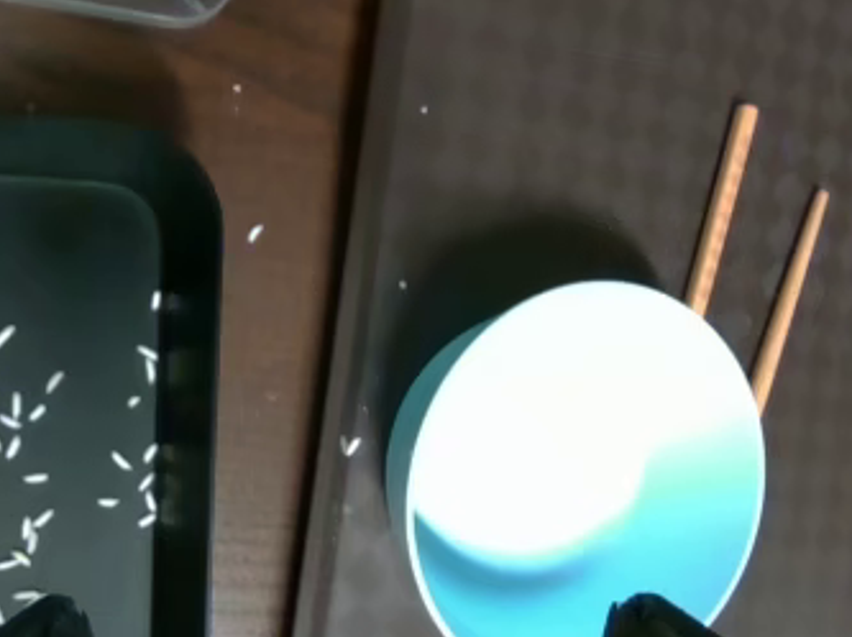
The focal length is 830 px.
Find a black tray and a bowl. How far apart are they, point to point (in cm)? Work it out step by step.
Black tray: at (85, 231), depth ≈ 23.0 cm
Bowl: at (574, 464), depth ≈ 28.2 cm
Offset in the image plane ≈ 16.6 cm
Depth offset = 28.2 - 23.0 = 5.2 cm
Distance = √(offset in the image plane² + depth offset²) = √(16.6² + 5.2²) = 17.4 cm
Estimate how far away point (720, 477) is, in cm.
26.1
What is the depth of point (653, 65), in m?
0.291
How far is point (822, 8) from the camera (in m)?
0.315
